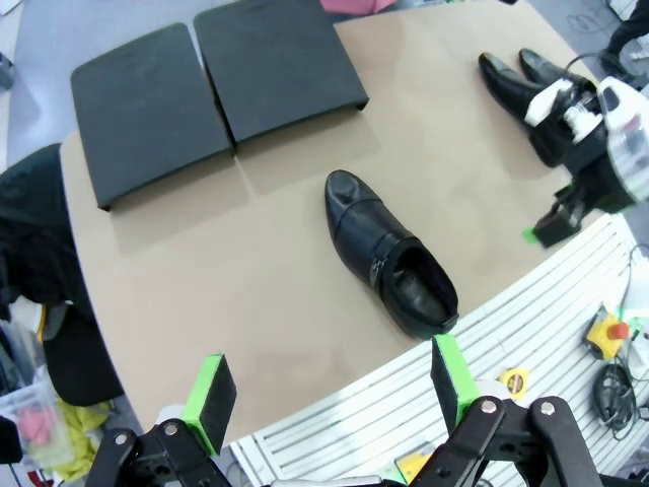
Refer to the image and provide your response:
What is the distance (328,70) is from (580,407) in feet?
2.756

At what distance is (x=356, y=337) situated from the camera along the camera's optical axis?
1.636 ft

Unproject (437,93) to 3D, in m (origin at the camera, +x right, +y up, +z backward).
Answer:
(0.207, 0.289, -0.620)

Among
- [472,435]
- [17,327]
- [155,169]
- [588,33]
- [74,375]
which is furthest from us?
[588,33]

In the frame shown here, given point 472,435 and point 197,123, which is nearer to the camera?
point 472,435

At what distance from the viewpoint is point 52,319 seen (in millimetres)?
894

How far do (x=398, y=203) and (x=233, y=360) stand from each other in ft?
1.094

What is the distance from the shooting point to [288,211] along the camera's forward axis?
1.763ft

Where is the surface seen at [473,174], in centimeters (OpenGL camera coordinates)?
(24.9, 12.9, -58.1)

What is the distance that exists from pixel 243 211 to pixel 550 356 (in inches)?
26.00

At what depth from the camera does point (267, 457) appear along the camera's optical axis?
57.1 centimetres

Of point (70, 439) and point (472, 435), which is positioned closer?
point (472, 435)

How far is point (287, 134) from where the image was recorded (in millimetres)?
570

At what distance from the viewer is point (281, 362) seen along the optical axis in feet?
1.579

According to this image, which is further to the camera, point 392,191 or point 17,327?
point 17,327

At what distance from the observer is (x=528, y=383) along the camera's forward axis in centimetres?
63.2

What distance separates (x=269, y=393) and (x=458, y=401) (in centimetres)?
41.0

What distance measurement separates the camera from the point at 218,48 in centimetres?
48.9

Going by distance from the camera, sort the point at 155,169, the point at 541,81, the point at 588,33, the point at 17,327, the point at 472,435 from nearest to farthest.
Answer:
the point at 472,435 < the point at 155,169 < the point at 541,81 < the point at 17,327 < the point at 588,33

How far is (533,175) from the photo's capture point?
0.595 meters

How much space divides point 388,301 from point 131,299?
0.363 m

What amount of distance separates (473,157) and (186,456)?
2.033 feet

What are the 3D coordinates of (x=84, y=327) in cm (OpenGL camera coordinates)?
(-71.7, -22.9, -92.0)
